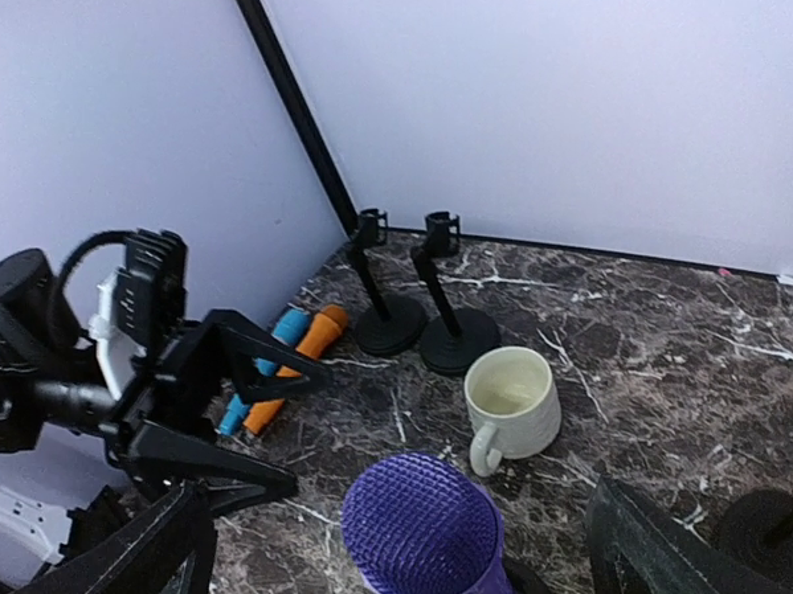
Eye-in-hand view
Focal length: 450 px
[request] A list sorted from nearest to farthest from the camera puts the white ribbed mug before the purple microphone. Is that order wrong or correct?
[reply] wrong
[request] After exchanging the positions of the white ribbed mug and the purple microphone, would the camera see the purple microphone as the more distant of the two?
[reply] yes
